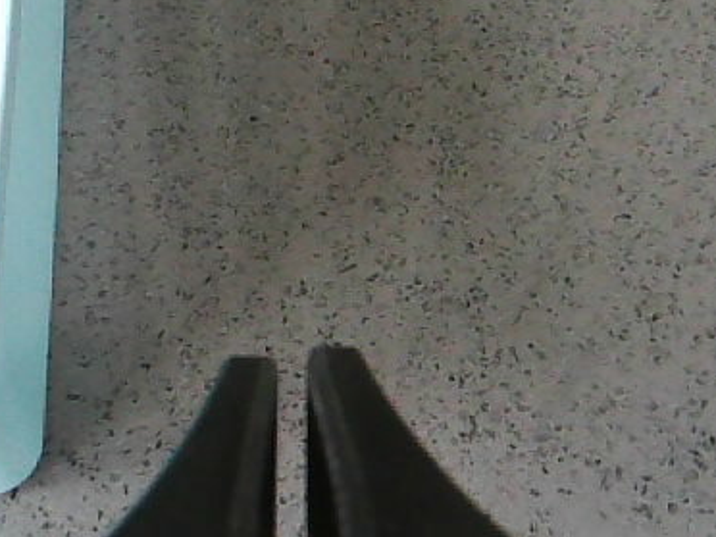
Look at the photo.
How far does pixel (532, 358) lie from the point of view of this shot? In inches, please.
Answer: 11.4 inches
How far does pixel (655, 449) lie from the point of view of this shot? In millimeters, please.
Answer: 278 millimeters
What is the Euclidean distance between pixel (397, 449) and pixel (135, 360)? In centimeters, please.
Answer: 20.3 centimeters
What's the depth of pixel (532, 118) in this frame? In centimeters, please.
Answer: 33.7 centimeters
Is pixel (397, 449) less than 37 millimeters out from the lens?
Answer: nope
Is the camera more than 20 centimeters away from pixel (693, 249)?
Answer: yep
